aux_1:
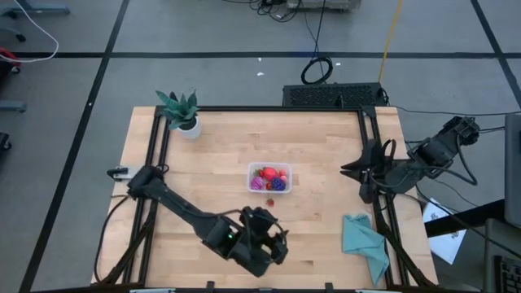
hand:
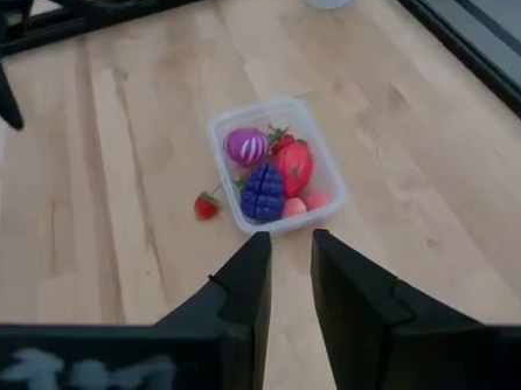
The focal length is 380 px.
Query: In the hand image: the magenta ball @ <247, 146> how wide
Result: 5.2 centimetres
